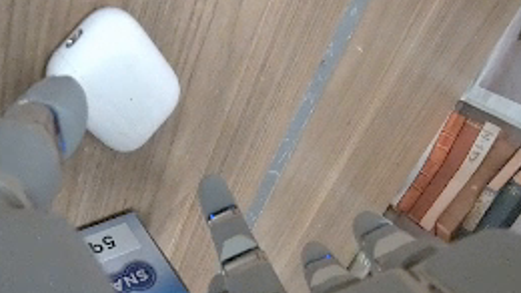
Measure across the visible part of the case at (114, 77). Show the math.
Actual size ≈ 5.2 cm
Endpoints: (77, 29), (155, 129)
Apparent size = √((155 - 77)² + (129 - 29)²) = 127 px
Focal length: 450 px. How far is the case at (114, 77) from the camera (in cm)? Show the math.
Distance = focal length · actual size / apparent size = 450 · 5.2 / 127 = 18.4 cm
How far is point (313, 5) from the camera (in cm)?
25.4
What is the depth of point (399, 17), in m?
0.31
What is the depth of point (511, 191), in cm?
45.1
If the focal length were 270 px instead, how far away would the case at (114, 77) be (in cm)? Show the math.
Distance = focal length · actual size / apparent size = 270 · 5.2 / 127 = 11.1 cm
